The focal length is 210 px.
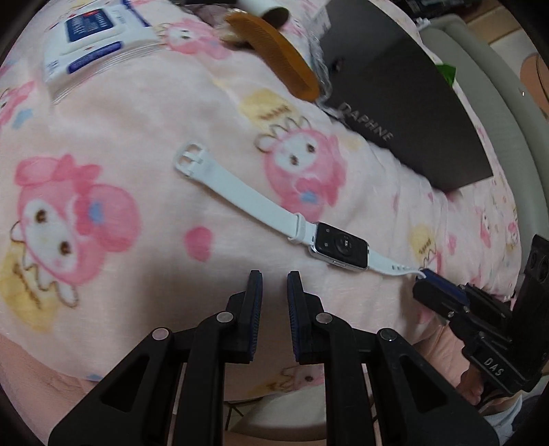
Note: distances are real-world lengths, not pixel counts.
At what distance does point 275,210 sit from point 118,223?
0.084 m

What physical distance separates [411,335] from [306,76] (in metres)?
0.266

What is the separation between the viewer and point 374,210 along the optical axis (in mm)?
157

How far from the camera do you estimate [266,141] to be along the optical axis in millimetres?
125

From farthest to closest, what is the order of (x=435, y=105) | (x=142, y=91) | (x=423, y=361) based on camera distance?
(x=435, y=105) > (x=142, y=91) > (x=423, y=361)

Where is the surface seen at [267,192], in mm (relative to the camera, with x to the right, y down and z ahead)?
(-3, -18, 121)

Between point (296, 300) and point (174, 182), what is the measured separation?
8.2cm

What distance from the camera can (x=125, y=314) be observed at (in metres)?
0.072

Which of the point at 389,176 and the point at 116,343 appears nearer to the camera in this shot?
the point at 116,343

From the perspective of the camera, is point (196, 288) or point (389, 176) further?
point (389, 176)

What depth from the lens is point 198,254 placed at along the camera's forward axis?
0.098m

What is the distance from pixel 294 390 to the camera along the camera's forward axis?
122mm

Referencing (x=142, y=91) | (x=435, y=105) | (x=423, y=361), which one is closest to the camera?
(x=423, y=361)

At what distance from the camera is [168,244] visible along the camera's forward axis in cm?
9.1

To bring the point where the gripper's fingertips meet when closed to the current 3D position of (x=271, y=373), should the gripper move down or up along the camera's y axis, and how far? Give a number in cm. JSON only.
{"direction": "down", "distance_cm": 5.9}

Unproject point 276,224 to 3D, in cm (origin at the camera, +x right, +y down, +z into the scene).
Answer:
(0.2, 0.0, 11.8)

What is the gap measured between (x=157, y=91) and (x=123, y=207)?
7.5 centimetres

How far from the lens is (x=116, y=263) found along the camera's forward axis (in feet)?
0.247

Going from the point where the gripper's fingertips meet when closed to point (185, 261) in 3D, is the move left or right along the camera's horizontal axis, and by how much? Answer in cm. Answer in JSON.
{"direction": "left", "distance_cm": 4.2}

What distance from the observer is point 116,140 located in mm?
82

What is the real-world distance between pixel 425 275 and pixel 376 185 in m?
0.090

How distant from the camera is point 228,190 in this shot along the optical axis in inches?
4.29

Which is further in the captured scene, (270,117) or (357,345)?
(270,117)

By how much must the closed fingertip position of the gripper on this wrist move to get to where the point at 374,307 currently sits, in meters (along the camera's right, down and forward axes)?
(0.078, 0.030, 0.009)

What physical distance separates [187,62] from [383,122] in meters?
0.181

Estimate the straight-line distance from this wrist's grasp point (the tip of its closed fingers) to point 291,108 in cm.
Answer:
12.2

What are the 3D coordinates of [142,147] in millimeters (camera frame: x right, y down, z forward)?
(-68, -40, 89)
